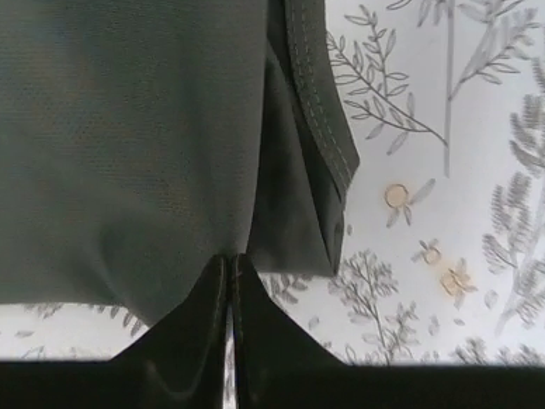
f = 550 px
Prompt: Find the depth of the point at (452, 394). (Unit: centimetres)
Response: 3.3 centimetres

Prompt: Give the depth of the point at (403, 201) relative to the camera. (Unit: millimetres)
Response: 190 millimetres

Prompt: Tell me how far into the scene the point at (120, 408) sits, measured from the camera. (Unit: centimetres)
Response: 3.2 centimetres

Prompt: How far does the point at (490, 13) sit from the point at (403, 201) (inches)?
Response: 2.5 inches

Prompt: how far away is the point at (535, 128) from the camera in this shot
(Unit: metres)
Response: 0.184 metres

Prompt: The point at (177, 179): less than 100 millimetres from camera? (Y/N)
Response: N

